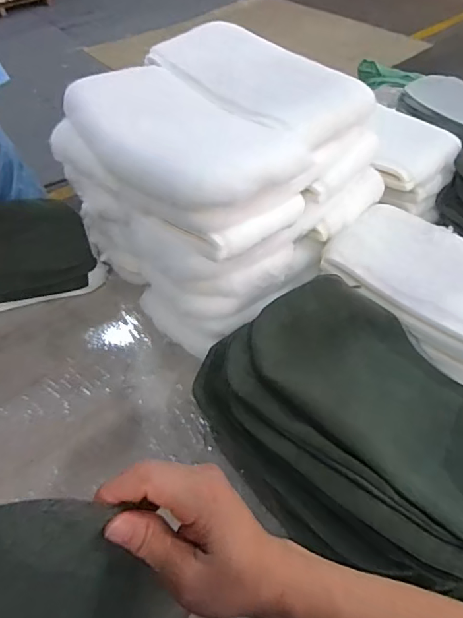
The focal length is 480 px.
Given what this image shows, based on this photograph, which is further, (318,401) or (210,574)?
(318,401)

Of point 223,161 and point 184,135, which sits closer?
point 223,161

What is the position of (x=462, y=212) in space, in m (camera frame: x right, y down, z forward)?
(0.522, -0.225, 1.034)

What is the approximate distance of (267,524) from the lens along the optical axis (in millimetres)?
755

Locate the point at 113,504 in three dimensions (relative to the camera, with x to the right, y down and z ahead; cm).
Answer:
(-7.5, 12.3, 33.2)

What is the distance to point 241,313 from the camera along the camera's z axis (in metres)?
0.86

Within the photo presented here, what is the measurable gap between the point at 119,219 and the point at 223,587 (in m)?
0.68

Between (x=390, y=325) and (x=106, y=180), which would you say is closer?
(x=106, y=180)

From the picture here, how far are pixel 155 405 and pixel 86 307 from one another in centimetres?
29.8

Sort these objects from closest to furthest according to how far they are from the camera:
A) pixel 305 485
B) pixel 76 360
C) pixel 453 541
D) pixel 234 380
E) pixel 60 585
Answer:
pixel 60 585 < pixel 453 541 < pixel 305 485 < pixel 234 380 < pixel 76 360

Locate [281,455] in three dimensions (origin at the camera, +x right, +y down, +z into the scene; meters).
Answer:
(0.074, 0.200, 0.700)

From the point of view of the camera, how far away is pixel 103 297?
3.477ft

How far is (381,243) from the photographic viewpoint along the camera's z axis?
0.86 m

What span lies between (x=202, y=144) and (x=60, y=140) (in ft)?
1.03

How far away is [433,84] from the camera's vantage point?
144.3 cm

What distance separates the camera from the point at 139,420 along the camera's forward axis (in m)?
0.89

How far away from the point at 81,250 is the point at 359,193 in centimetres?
58.1

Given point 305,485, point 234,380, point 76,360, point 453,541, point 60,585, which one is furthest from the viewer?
point 76,360

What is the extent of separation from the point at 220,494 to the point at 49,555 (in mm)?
107

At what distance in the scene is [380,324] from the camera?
836mm

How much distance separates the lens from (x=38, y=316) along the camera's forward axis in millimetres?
1041

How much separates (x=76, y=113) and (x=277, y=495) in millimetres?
681

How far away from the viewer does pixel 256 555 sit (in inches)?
13.59
